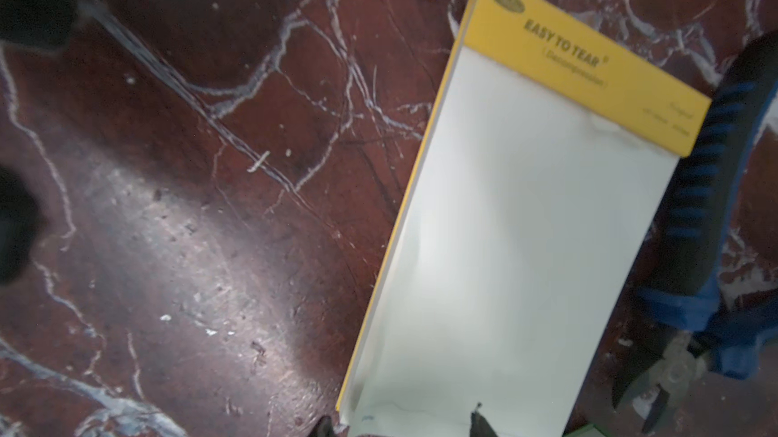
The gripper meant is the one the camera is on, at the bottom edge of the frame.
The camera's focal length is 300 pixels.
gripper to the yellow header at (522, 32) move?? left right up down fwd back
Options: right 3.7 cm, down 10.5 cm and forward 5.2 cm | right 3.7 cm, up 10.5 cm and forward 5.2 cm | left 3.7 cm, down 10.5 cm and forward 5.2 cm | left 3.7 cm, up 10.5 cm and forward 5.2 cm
right 3.7 cm, up 10.5 cm and forward 5.2 cm
